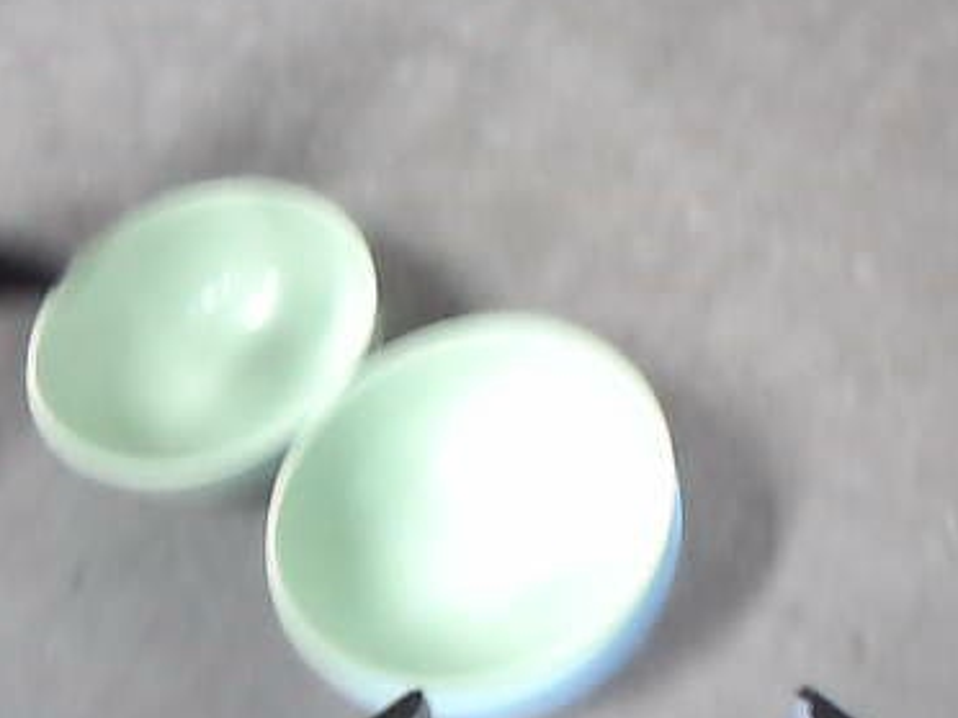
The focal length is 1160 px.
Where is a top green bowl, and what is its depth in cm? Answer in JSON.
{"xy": [207, 330], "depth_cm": 49.5}
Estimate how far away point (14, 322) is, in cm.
52.8
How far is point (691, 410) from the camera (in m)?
0.46
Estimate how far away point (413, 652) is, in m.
0.39
